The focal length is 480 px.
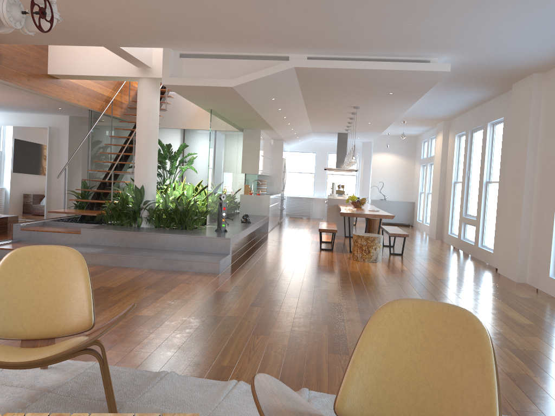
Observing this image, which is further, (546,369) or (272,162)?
(272,162)

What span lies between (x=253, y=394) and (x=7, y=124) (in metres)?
11.1

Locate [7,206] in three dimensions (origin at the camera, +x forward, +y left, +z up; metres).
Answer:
(10.67, 6.00, 0.04)

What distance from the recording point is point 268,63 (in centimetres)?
586

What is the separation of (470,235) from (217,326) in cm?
668

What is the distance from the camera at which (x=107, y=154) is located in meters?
9.54

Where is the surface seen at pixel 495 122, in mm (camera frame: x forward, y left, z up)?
(8020, -3640, 1424)

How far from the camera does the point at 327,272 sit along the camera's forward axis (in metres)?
6.33

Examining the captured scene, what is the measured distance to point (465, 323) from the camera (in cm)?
176

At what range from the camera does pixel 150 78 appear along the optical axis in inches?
278

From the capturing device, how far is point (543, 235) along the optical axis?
19.3 ft

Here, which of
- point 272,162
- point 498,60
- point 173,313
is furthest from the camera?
point 272,162

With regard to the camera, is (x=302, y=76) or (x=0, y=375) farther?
(x=302, y=76)

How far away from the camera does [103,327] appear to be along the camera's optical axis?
2355mm

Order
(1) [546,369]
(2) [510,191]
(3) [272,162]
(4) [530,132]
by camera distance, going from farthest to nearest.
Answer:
(3) [272,162] > (2) [510,191] > (4) [530,132] > (1) [546,369]

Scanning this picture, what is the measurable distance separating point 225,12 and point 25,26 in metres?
1.71

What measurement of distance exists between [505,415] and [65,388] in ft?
7.62

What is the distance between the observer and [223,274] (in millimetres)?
5830

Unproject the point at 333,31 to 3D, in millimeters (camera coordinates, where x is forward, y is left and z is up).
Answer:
(4874, -569, 1789)

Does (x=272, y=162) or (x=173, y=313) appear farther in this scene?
(x=272, y=162)

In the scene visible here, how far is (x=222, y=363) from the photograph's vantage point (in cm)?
303

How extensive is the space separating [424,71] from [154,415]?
5203 millimetres

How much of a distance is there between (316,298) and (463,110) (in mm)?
6119
